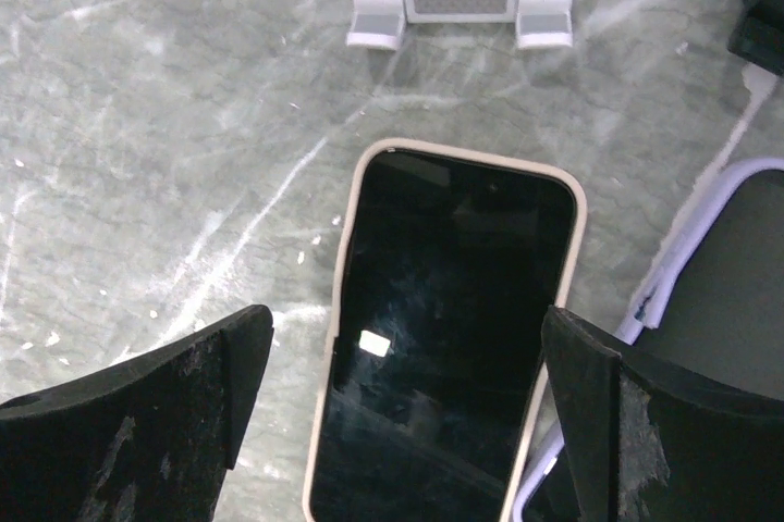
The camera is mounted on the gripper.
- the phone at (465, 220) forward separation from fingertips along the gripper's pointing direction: 0.030 m
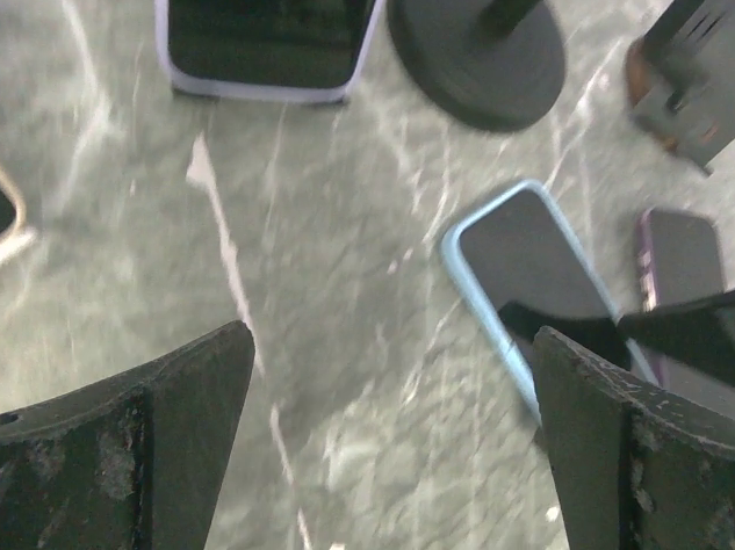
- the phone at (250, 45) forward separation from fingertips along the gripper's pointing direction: 0.096 m
